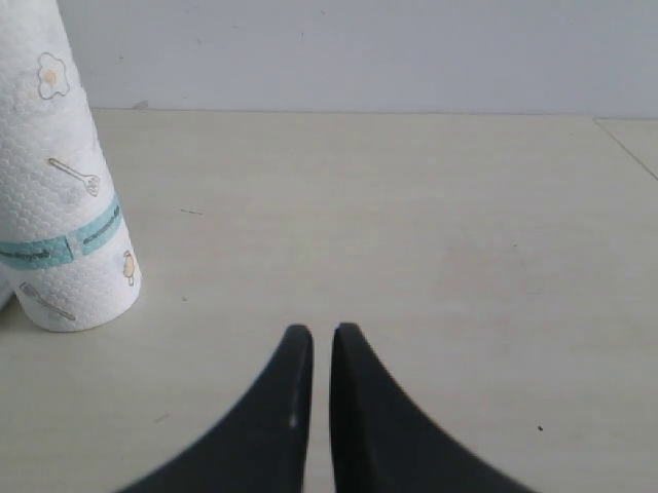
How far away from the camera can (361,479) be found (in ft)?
0.214

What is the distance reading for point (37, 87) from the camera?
26.8cm

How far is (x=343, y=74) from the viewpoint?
64.6 cm

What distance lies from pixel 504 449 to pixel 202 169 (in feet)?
1.290

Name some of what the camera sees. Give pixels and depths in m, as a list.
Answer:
- roll (63, 216): 0.307 m
- tabletop (627, 145): 0.613 m

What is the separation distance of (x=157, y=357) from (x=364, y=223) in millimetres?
215

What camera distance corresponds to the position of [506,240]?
0.446 metres

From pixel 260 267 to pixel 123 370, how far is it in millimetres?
127

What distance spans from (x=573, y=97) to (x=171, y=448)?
629 mm

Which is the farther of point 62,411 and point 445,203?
point 445,203

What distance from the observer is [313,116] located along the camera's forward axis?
67.1 centimetres

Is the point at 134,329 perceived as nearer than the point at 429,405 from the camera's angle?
No

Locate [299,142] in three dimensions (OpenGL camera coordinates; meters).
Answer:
(-0.033, 0.099, -0.605)

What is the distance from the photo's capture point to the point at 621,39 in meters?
0.618

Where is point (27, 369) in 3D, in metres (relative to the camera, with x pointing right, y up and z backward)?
(-0.189, -0.091, -0.321)

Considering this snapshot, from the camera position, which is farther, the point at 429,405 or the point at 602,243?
the point at 602,243

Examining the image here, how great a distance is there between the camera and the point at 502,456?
279 millimetres

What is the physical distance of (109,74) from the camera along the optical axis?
2.131 ft
